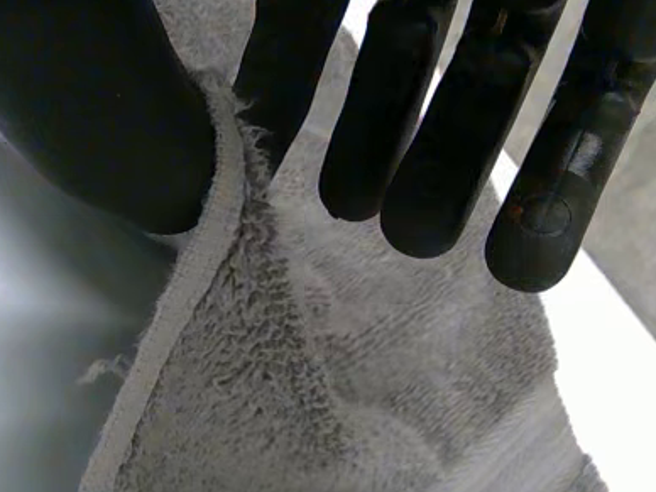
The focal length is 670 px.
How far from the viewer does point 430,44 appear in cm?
13.8

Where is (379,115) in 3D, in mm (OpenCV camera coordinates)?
(11, -27, 139)

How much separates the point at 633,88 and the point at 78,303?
0.492ft

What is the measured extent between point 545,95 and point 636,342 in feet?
0.871

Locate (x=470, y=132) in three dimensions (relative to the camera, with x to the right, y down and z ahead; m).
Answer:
(0.027, -0.021, 0.127)

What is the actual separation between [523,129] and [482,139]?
59.9 cm

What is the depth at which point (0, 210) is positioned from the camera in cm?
19.2

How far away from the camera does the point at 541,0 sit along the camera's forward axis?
120 mm

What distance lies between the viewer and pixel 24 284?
0.598 feet

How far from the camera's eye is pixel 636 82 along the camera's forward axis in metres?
0.118

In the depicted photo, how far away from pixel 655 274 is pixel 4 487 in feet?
1.971

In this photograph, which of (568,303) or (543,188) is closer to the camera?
(543,188)

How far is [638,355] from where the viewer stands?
1.765 ft

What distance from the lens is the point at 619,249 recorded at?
2.080ft

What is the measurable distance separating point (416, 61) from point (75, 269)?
0.118m

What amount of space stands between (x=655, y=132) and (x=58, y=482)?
61.0 centimetres

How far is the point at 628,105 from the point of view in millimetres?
120

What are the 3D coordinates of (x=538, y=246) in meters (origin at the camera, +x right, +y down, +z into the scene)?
(0.038, 0.000, 0.119)

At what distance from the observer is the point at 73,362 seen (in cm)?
17.7
